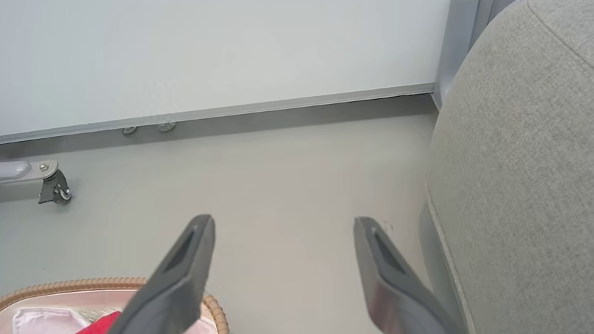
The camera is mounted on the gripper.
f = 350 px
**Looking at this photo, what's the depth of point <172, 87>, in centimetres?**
Looks like 64.0 centimetres.

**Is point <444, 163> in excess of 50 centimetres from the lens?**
no

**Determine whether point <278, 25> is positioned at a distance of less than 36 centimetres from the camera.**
no

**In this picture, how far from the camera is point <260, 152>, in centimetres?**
69.1 centimetres from the camera.

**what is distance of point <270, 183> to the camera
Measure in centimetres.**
62.9 centimetres from the camera.

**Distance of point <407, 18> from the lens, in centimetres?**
Depth: 57.0 centimetres.

